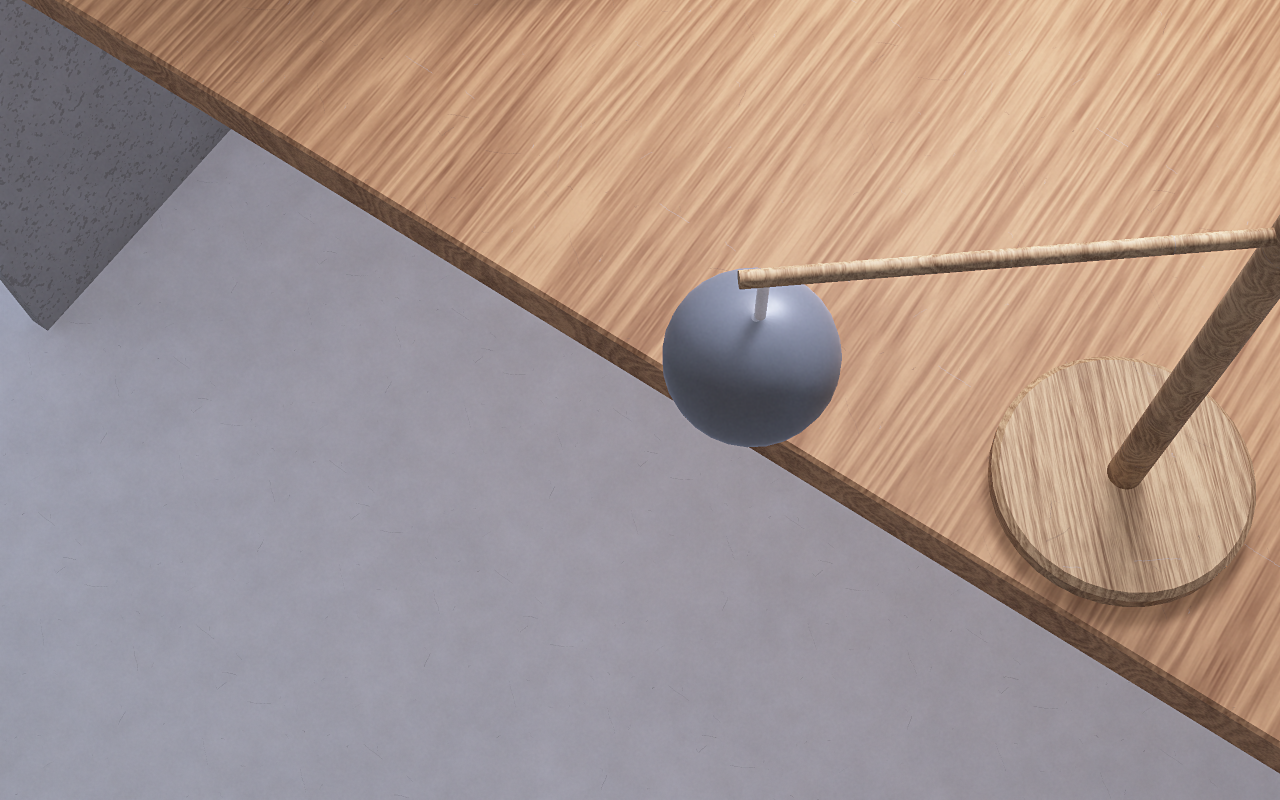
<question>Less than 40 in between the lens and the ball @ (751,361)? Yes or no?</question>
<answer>Yes.</answer>
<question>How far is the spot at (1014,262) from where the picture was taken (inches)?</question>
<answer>20.0 in.</answer>
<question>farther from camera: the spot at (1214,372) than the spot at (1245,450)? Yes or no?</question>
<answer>No.</answer>
